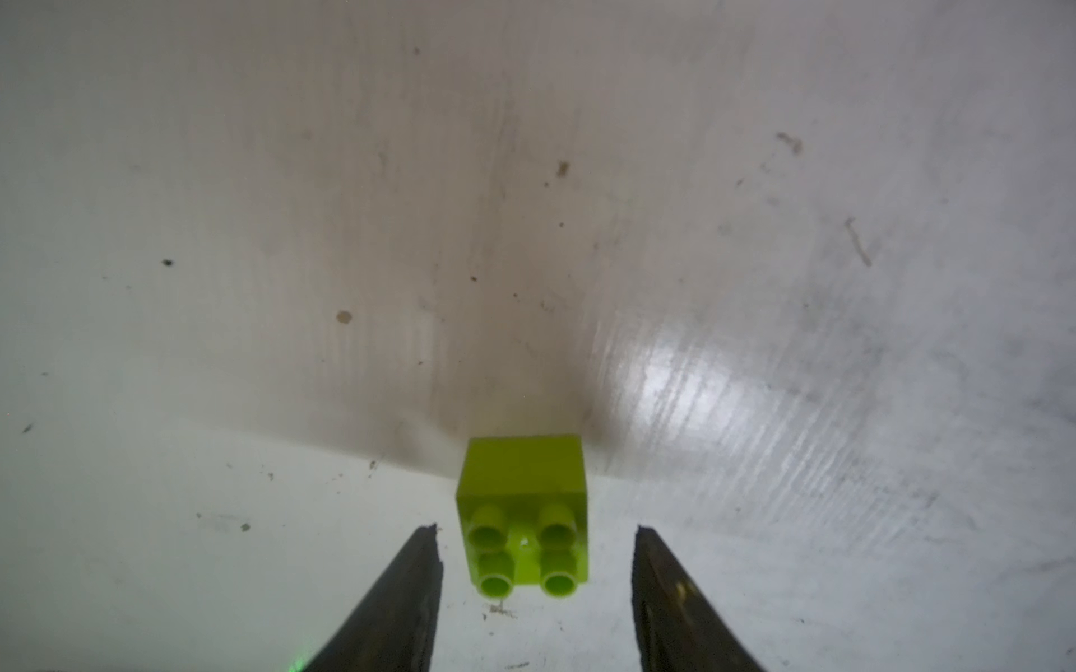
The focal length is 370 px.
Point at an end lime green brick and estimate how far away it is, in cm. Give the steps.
Pixel: (521, 495)
Opposite edges: (460, 519), (587, 515)
Size in the image = √((587 - 460)² + (519 - 515)²) = 127 px
True size ≈ 2.9 cm
Depth = focal length · true size / size in the image = 370 · 2.9 / 127 = 8.4 cm
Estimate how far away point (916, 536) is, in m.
0.118
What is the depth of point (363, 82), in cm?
7.3
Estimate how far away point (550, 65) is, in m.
0.072
